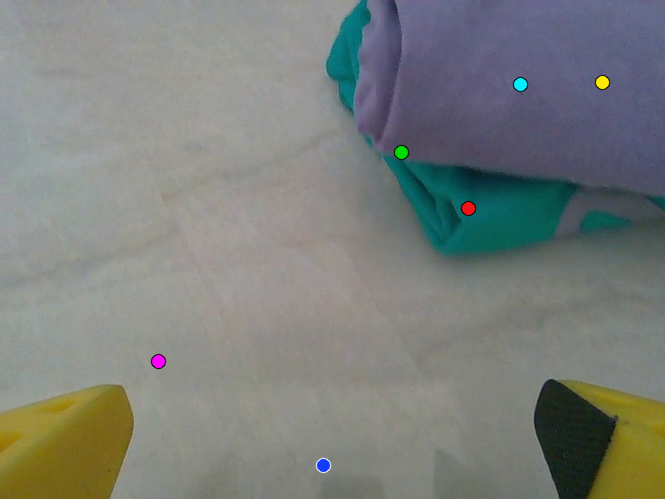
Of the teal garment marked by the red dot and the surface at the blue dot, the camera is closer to the surface at the blue dot.
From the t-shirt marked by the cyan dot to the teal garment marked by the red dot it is 1.8 inches.
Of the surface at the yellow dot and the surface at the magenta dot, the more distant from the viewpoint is the surface at the magenta dot.
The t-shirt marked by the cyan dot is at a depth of 4.9 inches.
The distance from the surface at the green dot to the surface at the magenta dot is 4.6 inches.
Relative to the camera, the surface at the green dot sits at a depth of 5.5 inches.
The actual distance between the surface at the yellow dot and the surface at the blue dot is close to 5.9 inches.
